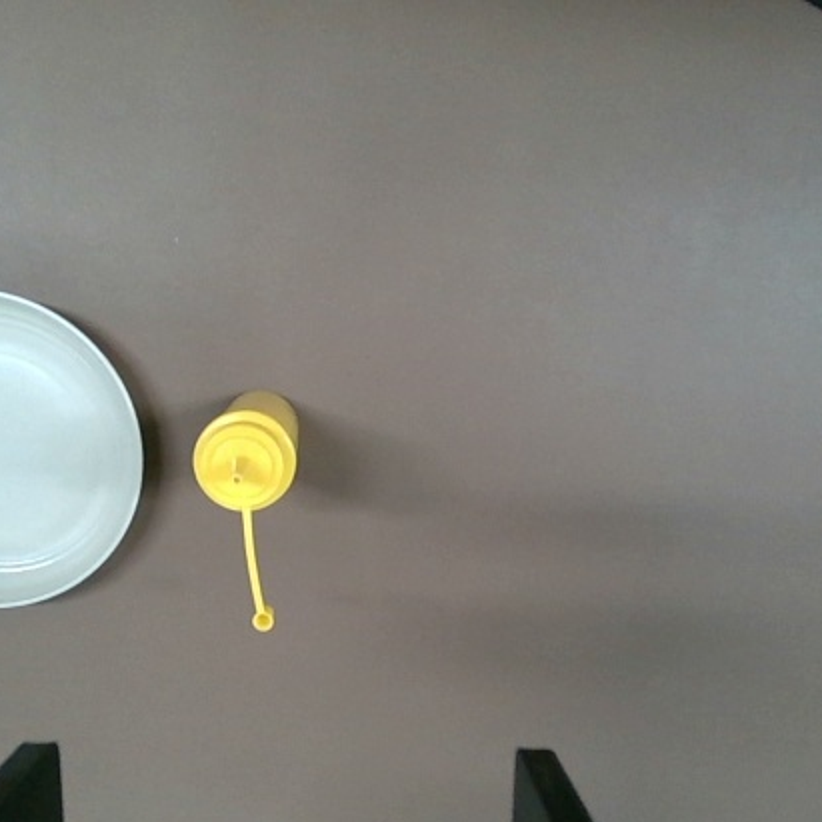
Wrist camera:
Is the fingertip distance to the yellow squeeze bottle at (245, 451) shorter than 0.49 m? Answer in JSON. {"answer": true}
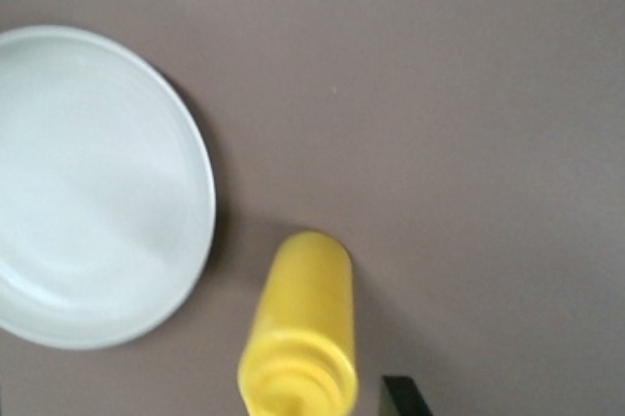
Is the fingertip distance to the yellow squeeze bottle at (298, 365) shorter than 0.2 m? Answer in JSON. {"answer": true}
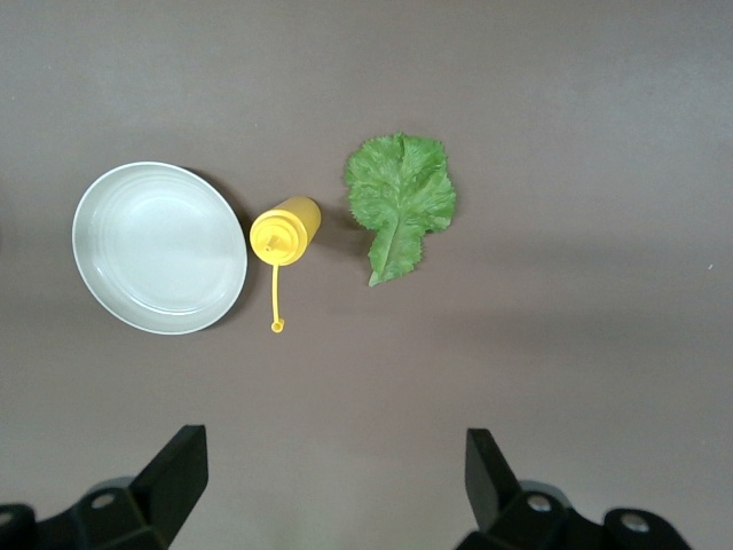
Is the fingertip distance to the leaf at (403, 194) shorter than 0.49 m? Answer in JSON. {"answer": true}
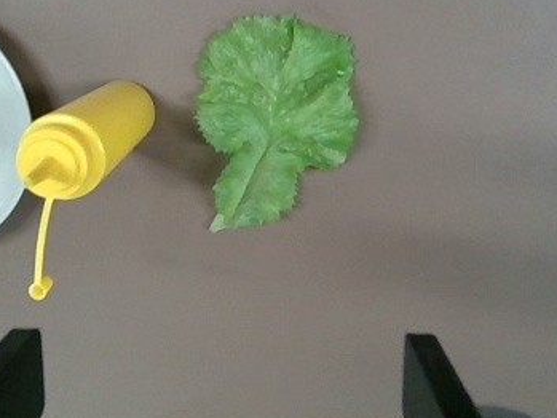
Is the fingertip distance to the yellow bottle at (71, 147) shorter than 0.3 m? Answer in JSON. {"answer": true}
